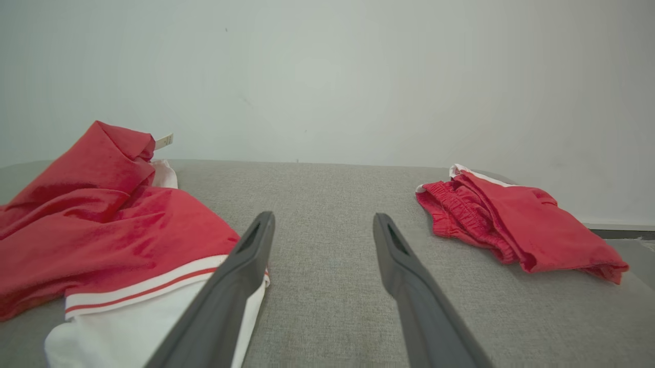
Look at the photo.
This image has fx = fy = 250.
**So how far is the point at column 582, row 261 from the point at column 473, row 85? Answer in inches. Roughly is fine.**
~22 inches

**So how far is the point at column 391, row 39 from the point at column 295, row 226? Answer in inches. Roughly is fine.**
~21 inches

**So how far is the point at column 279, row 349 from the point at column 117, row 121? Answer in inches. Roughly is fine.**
~33 inches

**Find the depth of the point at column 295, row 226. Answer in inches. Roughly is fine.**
~11 inches

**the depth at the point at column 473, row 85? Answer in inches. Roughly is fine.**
~25 inches

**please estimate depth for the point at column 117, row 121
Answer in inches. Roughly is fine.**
~28 inches

